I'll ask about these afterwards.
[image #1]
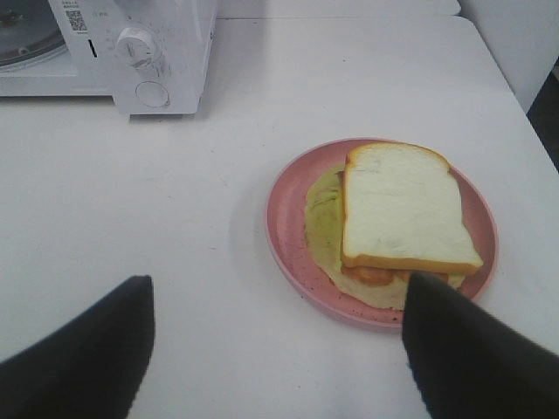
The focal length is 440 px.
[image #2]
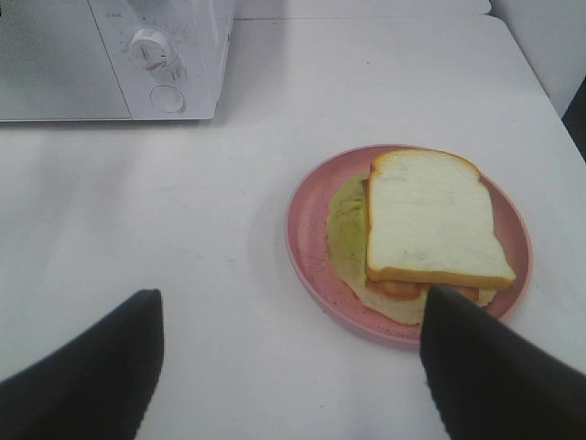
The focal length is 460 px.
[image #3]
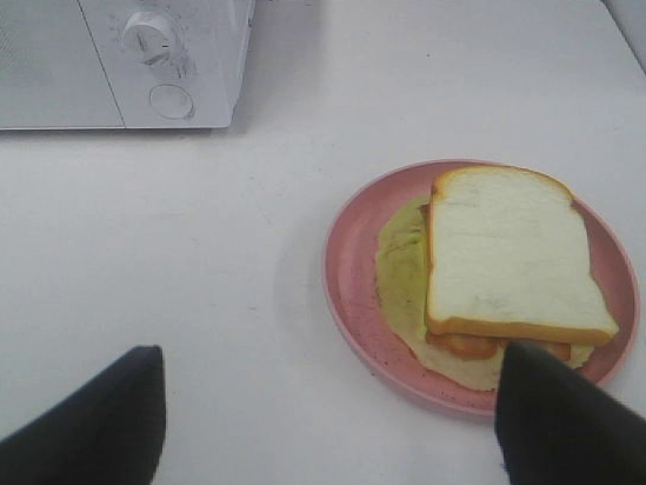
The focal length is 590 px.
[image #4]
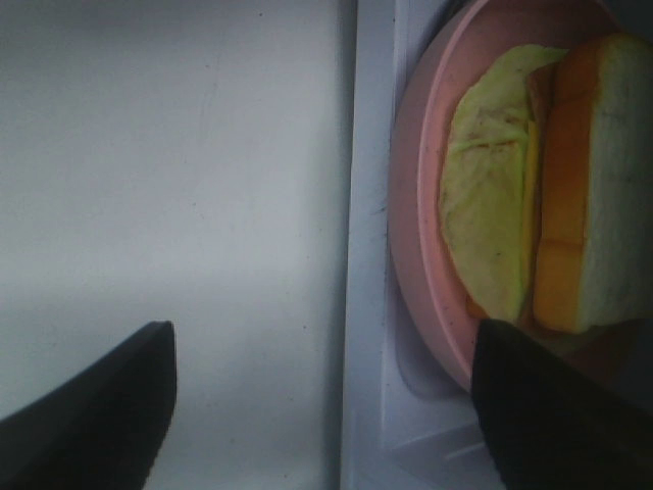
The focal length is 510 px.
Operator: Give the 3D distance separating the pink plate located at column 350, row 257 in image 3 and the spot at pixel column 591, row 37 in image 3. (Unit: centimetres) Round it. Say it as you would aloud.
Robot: Forty-one centimetres
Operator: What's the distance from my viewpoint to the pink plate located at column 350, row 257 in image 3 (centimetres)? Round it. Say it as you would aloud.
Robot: Forty-four centimetres
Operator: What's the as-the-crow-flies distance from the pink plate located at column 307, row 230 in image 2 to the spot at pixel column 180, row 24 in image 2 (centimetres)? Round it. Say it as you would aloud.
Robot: Twenty-three centimetres
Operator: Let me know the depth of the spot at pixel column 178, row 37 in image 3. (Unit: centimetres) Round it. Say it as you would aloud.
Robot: Forty-five centimetres
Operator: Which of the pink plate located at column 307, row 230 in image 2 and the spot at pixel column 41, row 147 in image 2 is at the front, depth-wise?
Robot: The pink plate located at column 307, row 230 in image 2
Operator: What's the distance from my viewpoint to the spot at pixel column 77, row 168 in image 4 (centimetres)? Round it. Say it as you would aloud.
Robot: Twenty centimetres
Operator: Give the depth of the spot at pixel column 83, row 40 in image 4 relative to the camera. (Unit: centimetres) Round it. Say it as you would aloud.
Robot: Twenty centimetres
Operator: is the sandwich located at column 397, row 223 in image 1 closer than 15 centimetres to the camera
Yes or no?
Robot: No
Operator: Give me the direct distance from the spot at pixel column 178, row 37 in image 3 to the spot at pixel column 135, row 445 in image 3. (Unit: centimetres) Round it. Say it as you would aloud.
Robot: Forty centimetres
